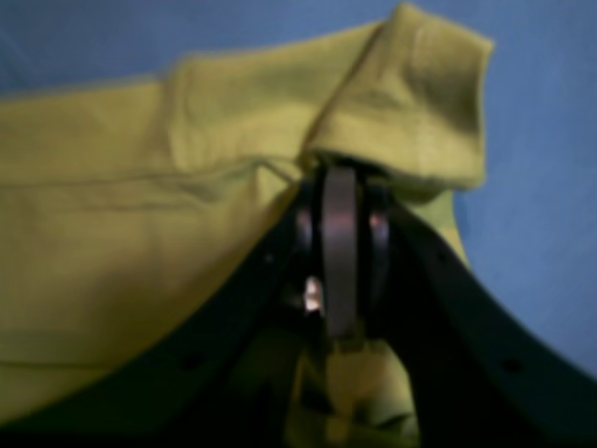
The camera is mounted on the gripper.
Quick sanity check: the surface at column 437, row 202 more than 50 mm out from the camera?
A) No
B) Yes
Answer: B)
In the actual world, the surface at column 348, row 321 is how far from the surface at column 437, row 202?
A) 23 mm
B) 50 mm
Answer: B)
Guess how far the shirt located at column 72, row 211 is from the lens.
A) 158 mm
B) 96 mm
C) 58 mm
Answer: A)
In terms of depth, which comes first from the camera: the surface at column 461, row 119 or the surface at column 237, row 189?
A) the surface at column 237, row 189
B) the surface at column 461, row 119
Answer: B)
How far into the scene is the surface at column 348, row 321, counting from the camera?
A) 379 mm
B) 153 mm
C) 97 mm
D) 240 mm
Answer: C)
